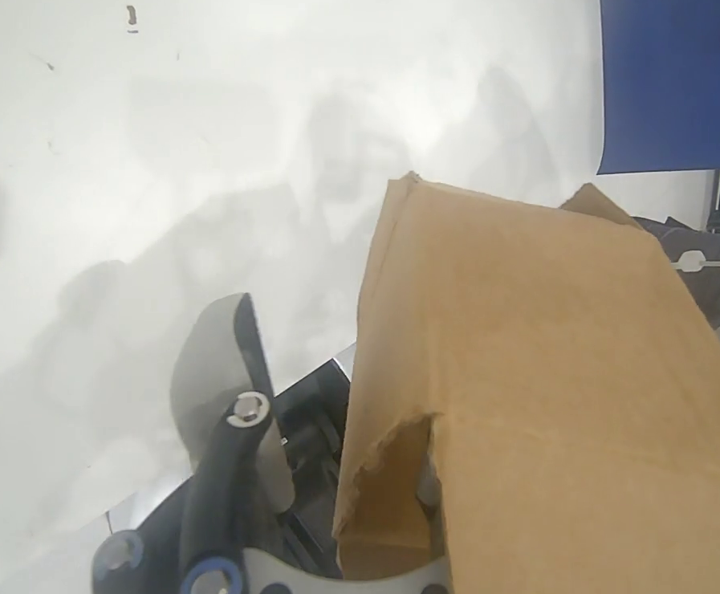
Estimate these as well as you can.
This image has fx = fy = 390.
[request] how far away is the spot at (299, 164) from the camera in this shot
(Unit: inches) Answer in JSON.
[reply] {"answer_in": 9.5}
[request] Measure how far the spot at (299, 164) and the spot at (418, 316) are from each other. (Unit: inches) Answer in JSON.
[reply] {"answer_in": 7.3}
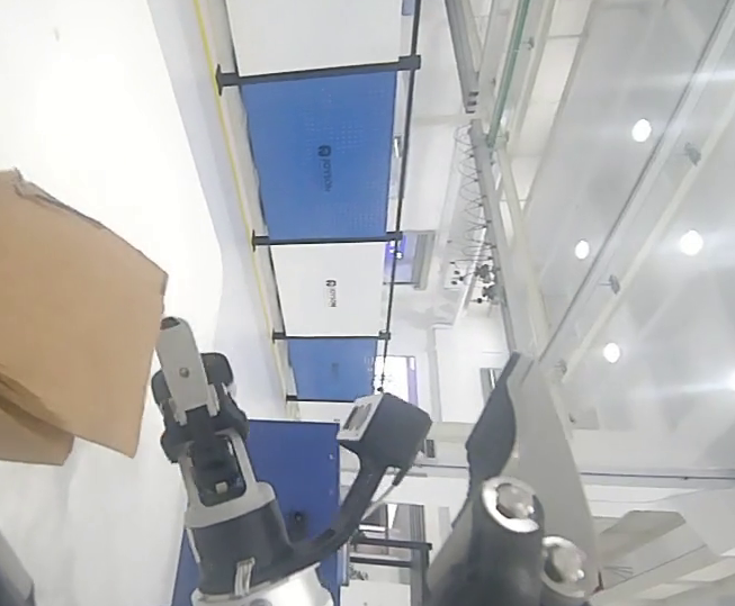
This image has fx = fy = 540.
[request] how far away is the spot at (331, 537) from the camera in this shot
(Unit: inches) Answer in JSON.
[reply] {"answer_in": 11.9}
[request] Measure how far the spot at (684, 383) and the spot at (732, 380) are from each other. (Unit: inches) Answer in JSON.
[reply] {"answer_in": 16.0}
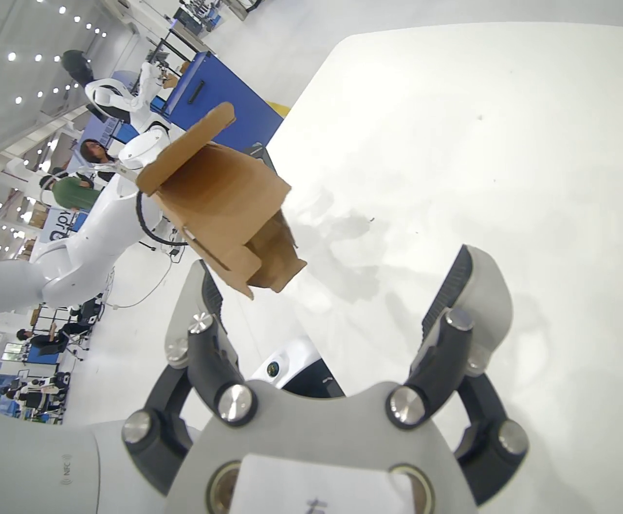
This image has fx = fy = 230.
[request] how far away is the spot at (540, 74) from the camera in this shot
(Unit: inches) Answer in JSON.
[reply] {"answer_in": 11.4}
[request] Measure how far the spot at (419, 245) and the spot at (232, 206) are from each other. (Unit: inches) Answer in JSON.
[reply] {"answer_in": 9.8}
